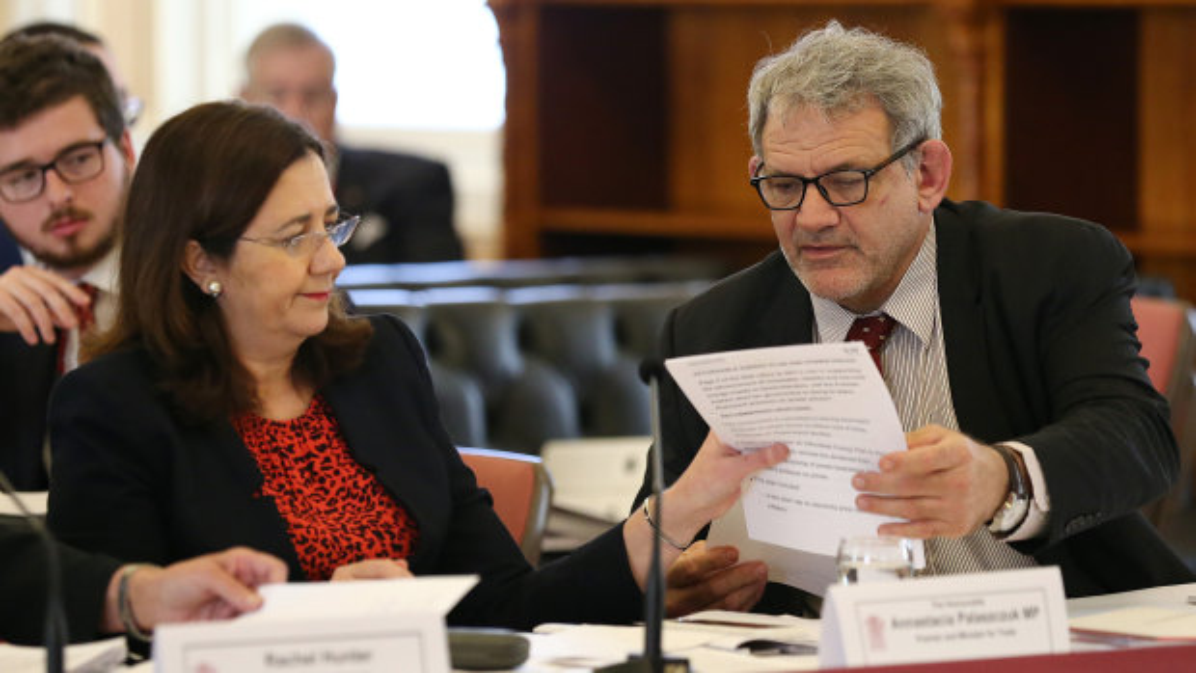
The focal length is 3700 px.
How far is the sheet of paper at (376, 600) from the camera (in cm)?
348.4
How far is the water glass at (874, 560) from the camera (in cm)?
405.5
